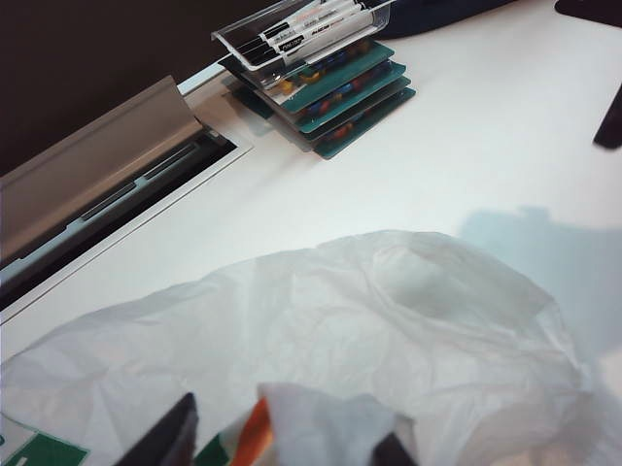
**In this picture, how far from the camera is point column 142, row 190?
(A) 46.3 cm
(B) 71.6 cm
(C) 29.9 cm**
A

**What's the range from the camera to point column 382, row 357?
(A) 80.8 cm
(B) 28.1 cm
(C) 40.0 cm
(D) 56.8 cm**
B

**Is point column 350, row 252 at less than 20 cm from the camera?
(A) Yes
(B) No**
B

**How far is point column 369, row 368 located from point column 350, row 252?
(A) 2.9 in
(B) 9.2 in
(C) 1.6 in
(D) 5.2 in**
A

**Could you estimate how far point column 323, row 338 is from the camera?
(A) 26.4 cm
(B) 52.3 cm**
A

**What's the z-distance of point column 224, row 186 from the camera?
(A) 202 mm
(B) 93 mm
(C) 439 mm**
C

